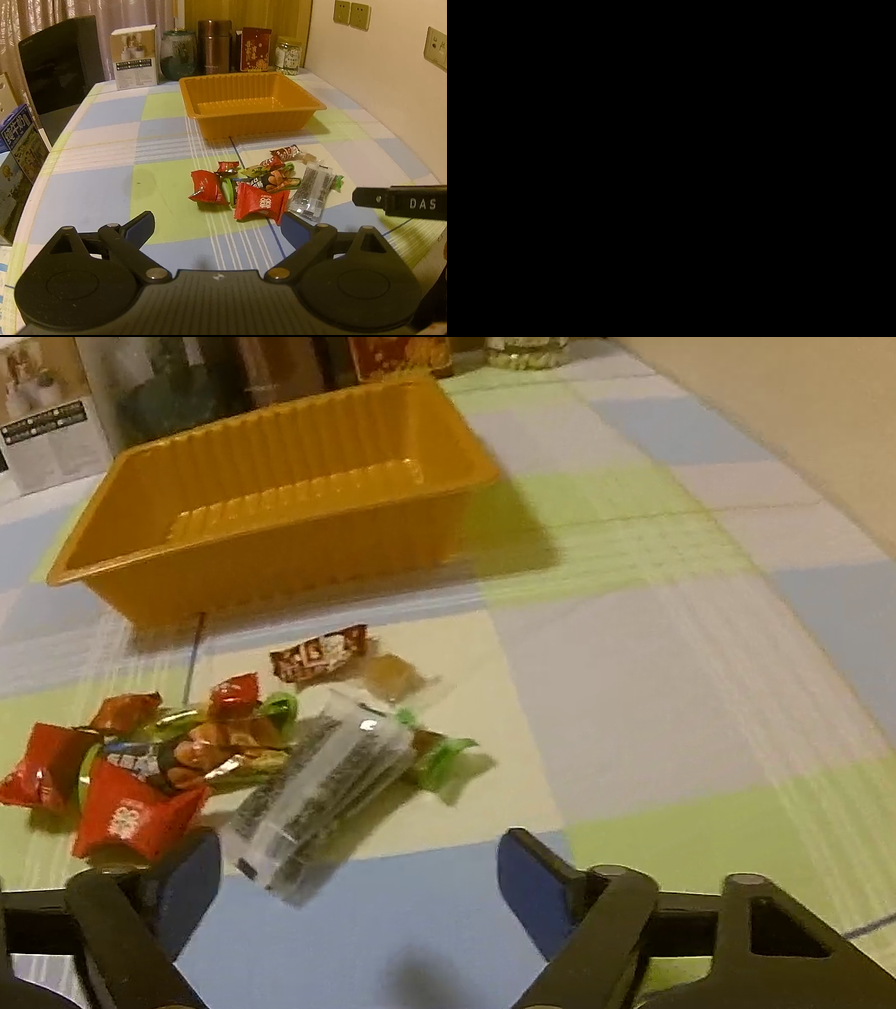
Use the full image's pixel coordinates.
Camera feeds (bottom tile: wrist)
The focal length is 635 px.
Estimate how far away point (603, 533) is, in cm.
37.7
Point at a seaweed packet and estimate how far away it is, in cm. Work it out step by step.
Location: (318, 798)
Endpoints: (245, 875), (385, 711)
Span in the image = √((385 − 245)² + (875 − 711)²) = 216 px
Physical span ≈ 8.7 cm
Distance from the camera = focal length × physical span / span in the image = 635 × 8.7 / 216 = 25.6 cm
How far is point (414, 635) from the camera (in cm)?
33.9
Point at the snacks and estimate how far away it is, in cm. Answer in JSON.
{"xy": [220, 751], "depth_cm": 27.7}
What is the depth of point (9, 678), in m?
0.389
